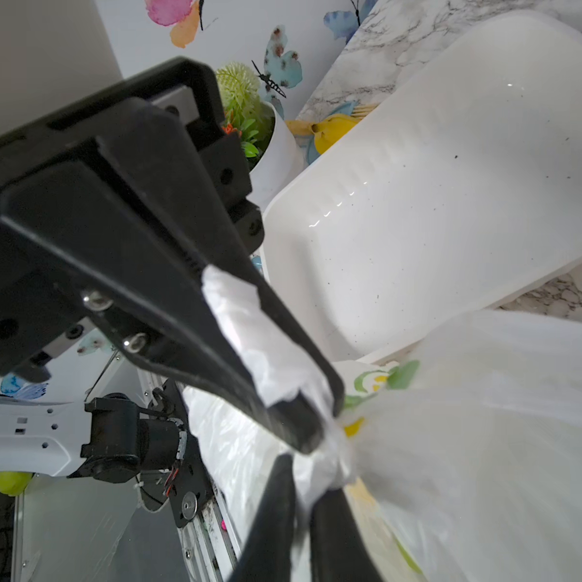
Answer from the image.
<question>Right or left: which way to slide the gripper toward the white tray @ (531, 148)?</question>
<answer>right</answer>
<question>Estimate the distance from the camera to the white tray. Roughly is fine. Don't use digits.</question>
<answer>thirteen inches</answer>
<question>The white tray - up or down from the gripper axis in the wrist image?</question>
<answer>up</answer>
